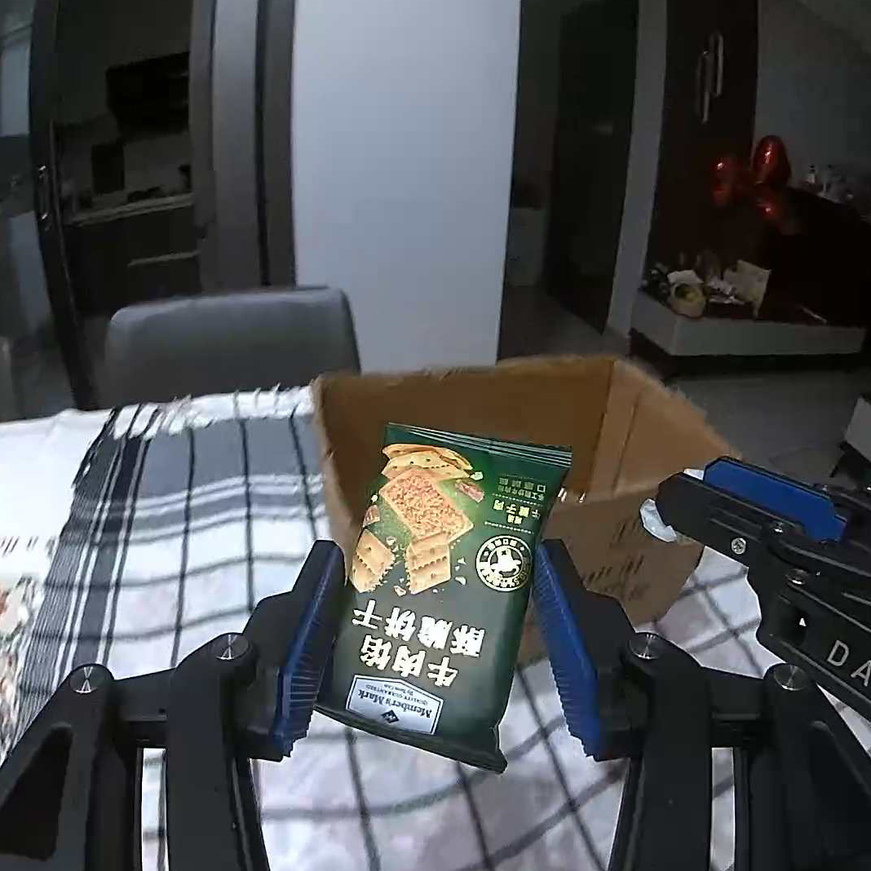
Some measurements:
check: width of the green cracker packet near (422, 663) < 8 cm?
yep
